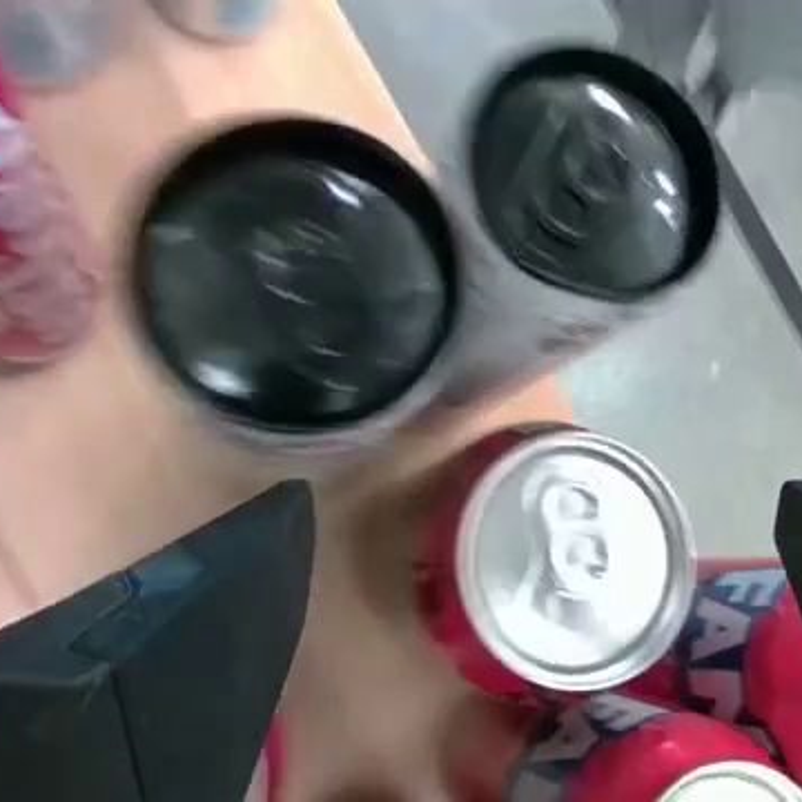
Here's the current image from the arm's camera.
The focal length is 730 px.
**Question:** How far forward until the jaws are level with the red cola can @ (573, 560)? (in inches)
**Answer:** That'd be 1.5 inches.

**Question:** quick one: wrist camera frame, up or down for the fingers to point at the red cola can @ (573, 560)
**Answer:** In the picture, down.

